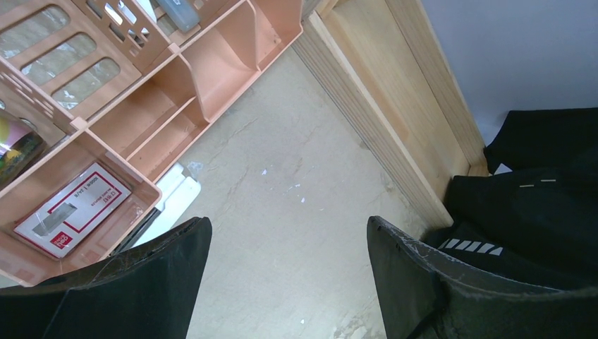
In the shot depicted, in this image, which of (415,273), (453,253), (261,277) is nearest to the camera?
(415,273)

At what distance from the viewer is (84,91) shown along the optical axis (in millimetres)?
249

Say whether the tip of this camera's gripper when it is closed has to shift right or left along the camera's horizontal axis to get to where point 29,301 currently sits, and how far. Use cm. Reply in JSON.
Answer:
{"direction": "left", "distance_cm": 3.8}

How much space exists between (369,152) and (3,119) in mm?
426

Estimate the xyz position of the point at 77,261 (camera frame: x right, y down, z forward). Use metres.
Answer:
(-0.174, 0.068, 0.230)

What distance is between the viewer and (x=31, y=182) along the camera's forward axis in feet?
0.743

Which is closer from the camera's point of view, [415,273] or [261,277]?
[415,273]

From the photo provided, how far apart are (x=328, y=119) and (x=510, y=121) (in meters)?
0.505

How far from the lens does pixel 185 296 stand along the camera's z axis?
116 mm

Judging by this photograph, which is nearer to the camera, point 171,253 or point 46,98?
point 171,253

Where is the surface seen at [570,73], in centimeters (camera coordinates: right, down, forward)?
(50.0, -18.6, 56.2)

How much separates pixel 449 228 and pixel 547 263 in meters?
0.172

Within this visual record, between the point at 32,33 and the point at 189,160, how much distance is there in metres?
0.151

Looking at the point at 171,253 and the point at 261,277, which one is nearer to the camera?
the point at 171,253

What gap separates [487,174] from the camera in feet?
2.312

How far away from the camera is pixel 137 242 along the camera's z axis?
0.253 m

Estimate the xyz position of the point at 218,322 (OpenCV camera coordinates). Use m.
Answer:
(-0.094, 0.164, 0.331)

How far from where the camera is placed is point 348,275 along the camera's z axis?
0.468m

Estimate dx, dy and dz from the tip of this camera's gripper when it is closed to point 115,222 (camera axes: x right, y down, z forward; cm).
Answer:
(-14.5, 1.6, 9.6)

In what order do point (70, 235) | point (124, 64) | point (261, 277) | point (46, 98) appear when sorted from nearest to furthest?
1. point (46, 98)
2. point (70, 235)
3. point (124, 64)
4. point (261, 277)

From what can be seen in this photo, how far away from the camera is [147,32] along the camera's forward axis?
224 millimetres

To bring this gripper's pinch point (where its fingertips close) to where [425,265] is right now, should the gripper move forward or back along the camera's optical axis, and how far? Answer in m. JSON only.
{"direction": "back", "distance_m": 0.064}

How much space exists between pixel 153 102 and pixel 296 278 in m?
0.272

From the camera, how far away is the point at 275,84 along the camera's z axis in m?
0.373

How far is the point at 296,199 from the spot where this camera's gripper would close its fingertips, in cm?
25.0

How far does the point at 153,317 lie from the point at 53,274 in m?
0.200

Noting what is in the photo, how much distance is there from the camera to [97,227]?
0.245 meters
